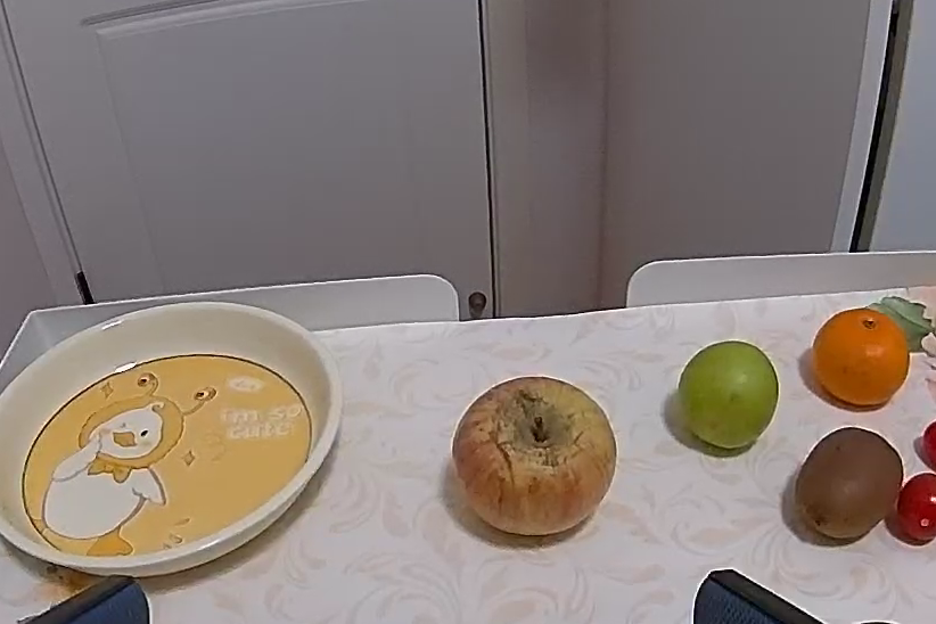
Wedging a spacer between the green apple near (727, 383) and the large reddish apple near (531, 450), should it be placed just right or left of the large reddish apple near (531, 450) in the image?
right
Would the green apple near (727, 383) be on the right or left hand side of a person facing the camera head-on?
left
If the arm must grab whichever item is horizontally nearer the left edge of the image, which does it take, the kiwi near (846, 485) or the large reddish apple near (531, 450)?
the large reddish apple
